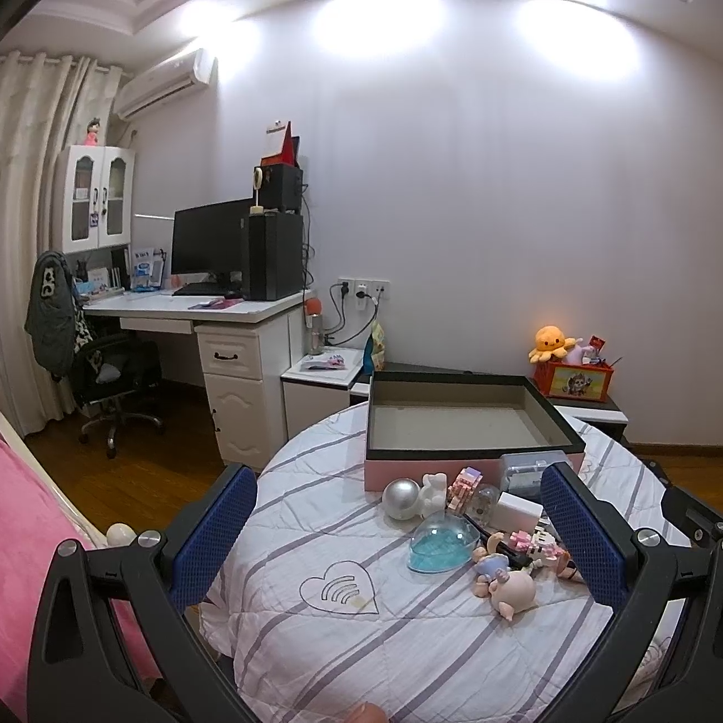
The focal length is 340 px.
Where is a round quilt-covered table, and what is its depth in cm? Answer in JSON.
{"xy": [348, 657], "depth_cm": 18.7}
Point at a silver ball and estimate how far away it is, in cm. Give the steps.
Position in the image: (401, 498)
Opposite edges: (381, 498), (417, 500)
Span in the image = √((417 - 381)² + (500 - 498)²) = 36 px
Physical span ≈ 3.7 cm
Depth = focal length × physical span / span in the image = 340 × 3.7 / 36 = 34.9 cm
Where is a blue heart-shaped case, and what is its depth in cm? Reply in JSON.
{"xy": [441, 545], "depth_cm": 30.4}
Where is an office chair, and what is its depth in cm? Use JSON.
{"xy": [109, 379], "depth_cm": 125.4}
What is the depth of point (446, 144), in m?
1.289
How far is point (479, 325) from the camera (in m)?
1.544
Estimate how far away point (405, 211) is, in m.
1.430
